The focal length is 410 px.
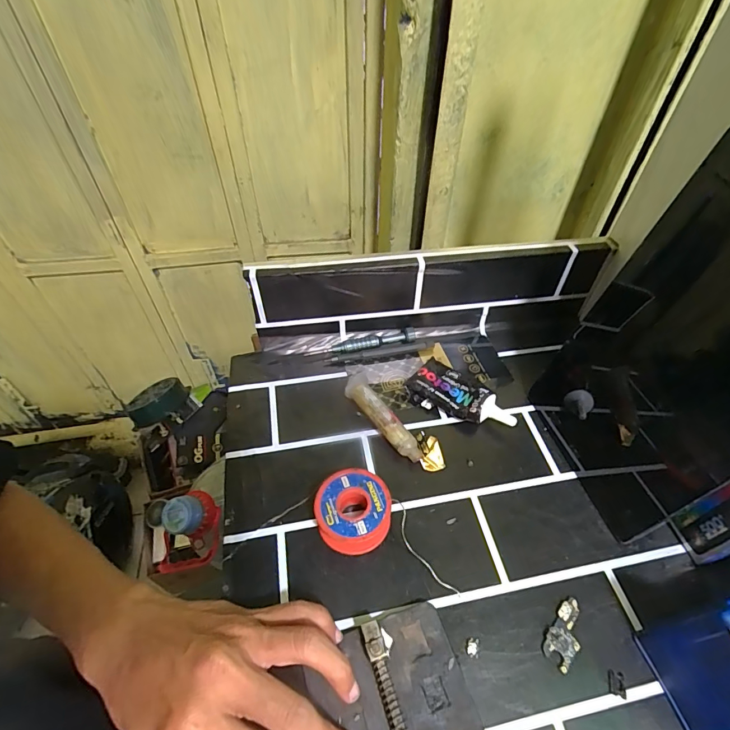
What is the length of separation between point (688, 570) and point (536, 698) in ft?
0.48

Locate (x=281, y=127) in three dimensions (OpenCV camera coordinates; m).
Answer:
(-0.155, -0.447, 0.807)

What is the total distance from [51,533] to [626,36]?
96.1 centimetres

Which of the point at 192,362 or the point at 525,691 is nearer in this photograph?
the point at 525,691

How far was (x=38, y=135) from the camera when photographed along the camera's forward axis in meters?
0.74

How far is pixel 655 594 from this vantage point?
0.899 ft

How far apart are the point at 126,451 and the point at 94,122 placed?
78.7 cm

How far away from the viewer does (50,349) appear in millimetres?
1066

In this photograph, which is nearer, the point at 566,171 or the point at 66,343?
the point at 566,171

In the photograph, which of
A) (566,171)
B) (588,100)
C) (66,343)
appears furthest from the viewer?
(66,343)

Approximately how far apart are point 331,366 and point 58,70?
0.69m

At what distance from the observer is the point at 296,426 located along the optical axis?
366 mm

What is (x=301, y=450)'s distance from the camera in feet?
1.16

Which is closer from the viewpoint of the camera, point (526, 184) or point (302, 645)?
point (302, 645)

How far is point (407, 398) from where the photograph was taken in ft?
1.26

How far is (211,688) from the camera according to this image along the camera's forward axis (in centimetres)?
20.0

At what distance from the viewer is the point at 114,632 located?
9.46 inches

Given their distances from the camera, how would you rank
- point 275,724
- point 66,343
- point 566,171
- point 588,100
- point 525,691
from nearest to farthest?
point 275,724 < point 525,691 < point 588,100 < point 566,171 < point 66,343

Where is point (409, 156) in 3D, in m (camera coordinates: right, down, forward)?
(0.078, -0.357, 0.723)

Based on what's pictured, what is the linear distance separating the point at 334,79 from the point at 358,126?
88 mm

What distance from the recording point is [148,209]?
853 millimetres

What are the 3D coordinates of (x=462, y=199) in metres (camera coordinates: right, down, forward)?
(0.192, -0.320, 0.812)

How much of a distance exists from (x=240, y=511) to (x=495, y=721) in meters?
0.21
